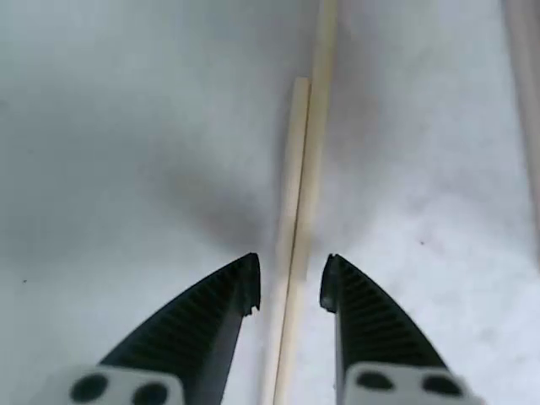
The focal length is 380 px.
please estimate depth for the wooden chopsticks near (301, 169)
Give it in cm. About 14.4 cm
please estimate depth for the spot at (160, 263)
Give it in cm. About 15.6 cm
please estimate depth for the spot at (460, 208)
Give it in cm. About 14.9 cm
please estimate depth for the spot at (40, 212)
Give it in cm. About 14.9 cm
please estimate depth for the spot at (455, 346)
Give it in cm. About 16.6 cm
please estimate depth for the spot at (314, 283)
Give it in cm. About 15.7 cm
